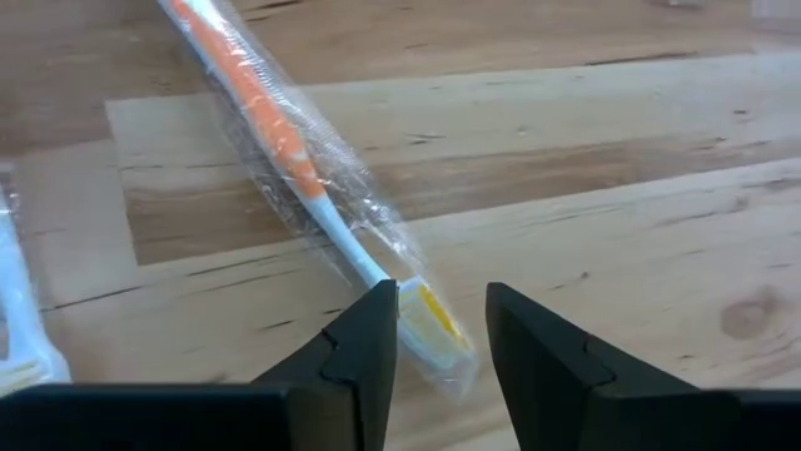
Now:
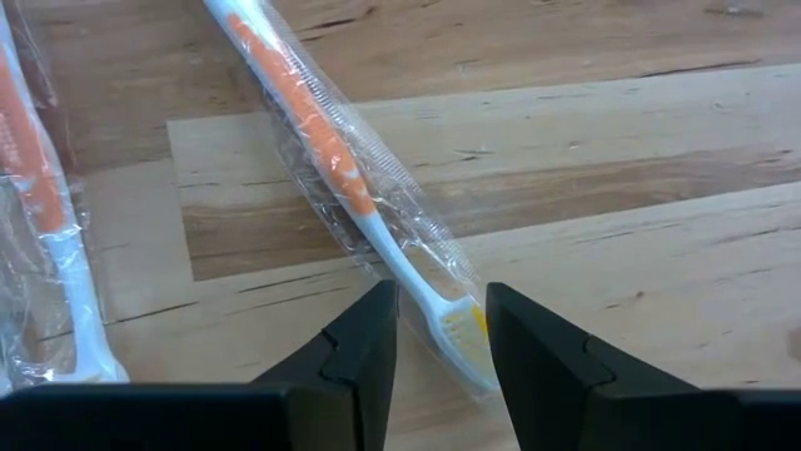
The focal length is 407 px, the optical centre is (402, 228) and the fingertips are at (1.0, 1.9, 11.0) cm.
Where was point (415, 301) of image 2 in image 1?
[364, 281]
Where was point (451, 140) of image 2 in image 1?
[400, 124]
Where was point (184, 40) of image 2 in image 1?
[120, 17]
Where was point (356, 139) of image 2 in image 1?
[303, 121]
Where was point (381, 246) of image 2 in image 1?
[330, 228]
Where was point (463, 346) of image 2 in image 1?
[413, 325]
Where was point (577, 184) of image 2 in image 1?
[525, 169]
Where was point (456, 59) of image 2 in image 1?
[405, 43]
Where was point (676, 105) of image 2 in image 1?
[619, 94]
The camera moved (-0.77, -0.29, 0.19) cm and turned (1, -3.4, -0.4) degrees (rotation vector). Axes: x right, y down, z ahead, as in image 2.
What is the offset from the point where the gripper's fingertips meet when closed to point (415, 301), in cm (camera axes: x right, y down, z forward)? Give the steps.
Same point in image 1: (364, 281)
Lens distortion: small
Without the rotation = (364, 281) rotated by (-1, 3.4, 0.4) degrees = (388, 288)
Shift in x = 388 - 415 = -27 px
Pixels from centre = 388 - 402 = -14 px
Depth = (focal length * move right - pixels from centre * move ahead) / shift = (407 * (-0.77) - (-14) * 0.19) / (-27) = (-313.39 - (-2.66)) / (-27) = -310.73 / (-27) = 11.5 cm
Right of the camera = (x - centre x) * depth / focal length = (415 - 402) * 11.5 / 407 = 0.4 cm
Down from the camera = (y - centre y) * depth / focal length = (301 - 228) * 11.5 / 407 = 2.1 cm
Offset = (right, down, depth) - fingertips = (0.4, 2.1, 11.5) - (1.0, 1.9, 11.0) = (-0.6, 0.2, 0.5) cm
Between the fingers? yes
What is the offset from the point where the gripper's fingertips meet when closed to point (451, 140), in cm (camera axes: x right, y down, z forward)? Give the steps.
Same point in image 1: (400, 124)
Lens distortion: small
Without the rotation = (400, 124) rotated by (-1, 3.4, 0.4) degrees = (425, 131)
Shift in x = 425 - 451 = -26 px
Pixels from centre = 425 - 402 = 23 px
Depth = (focal length * move right - pixels from centre * move ahead) / shift = (407 * (-0.77) - 23 * 0.19) / (-26) = (-313.39 - 4.37) / (-26) = -317.76 / (-26) = 12.2 cm
Right of the camera = (x - centre x) * depth / focal length = (451 - 402) * 12.2 / 407 = 1.5 cm
Down from the camera = (y - centre y) * depth / focal length = (140 - 228) * 12.2 / 407 = -2.6 cm
Offset = (right, down, depth) - fingertips = (1.5, -2.6, 12.2) - (1.0, 1.9, 11.0) = (0.5, -4.5, 1.2) cm
Between the fingers? no
